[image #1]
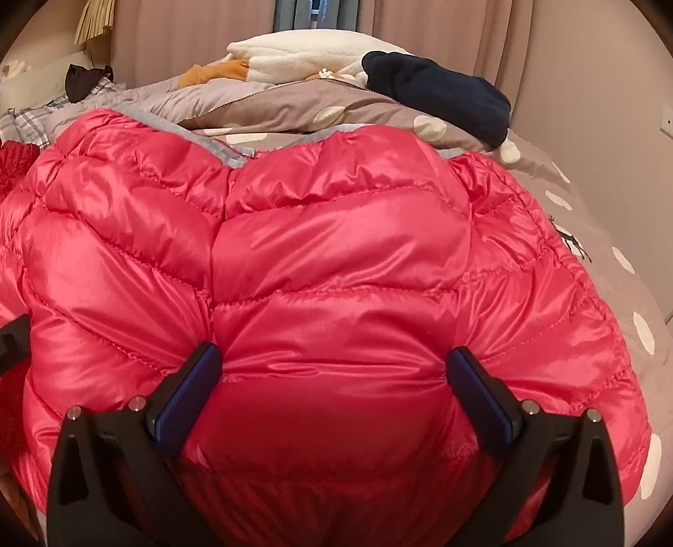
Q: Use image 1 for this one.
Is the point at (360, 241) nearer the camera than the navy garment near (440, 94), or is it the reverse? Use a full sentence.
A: Measured from the camera, the closer of the point at (360, 241) and the navy garment near (440, 94) is the point at (360, 241).
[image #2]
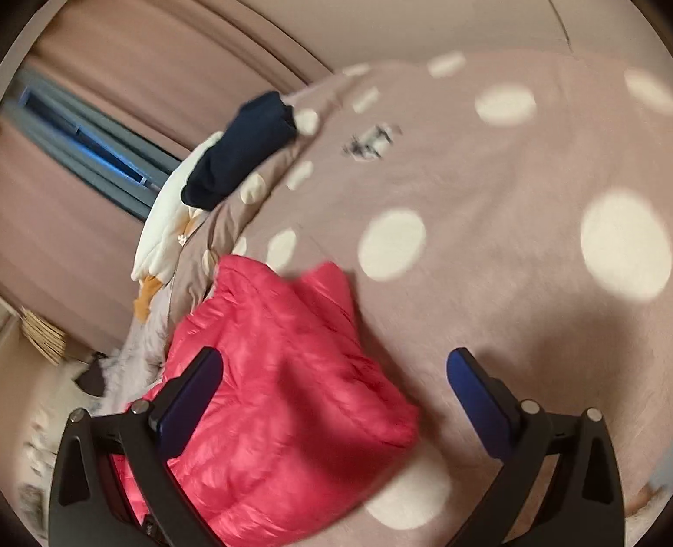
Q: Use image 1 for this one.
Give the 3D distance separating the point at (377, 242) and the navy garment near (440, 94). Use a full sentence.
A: The estimated distance from the navy garment near (440, 94) to the point at (377, 242) is 47.2 cm.
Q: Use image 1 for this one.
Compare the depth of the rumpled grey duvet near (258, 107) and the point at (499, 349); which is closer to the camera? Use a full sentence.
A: Out of the rumpled grey duvet near (258, 107) and the point at (499, 349), closest to the camera is the point at (499, 349).
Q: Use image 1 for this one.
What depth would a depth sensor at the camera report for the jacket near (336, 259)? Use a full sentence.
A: The distance from the camera to the jacket near (336, 259) is 10.5 cm.
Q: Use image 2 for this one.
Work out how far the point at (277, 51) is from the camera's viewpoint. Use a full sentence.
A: The image puts the point at (277, 51) at a depth of 99.5 cm.
